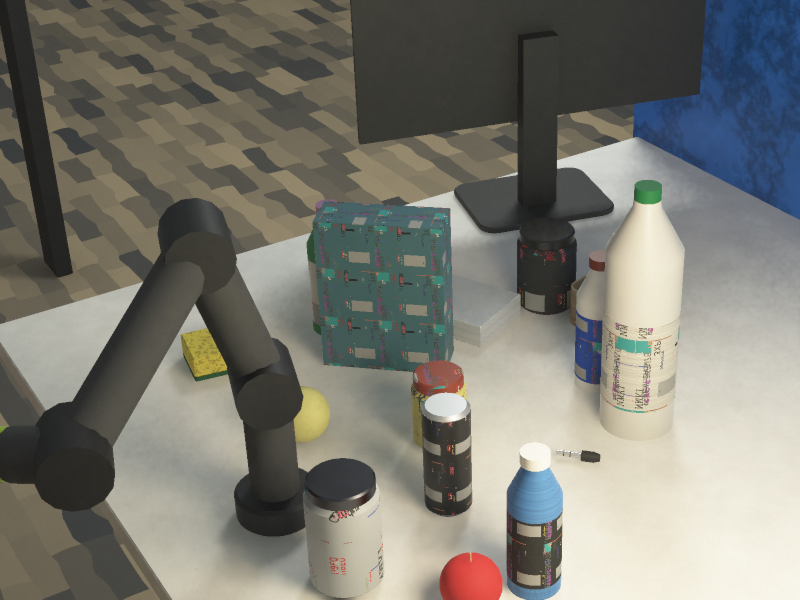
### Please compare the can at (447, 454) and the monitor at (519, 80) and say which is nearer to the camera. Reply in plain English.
When the can at (447, 454) and the monitor at (519, 80) are compared by distance to the camera, the closer is the can.

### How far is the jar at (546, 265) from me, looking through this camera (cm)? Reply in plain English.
In camera coordinates, the jar at (546, 265) has a depth of 188 cm.

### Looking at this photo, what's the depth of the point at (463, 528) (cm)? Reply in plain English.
The point at (463, 528) is at a depth of 154 cm.

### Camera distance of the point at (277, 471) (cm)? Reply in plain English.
The point at (277, 471) sits 152 cm from the camera.

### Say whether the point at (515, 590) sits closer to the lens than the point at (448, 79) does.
yes

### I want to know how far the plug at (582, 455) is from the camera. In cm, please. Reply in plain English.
From where the picture was taken, the plug at (582, 455) is about 163 cm away.

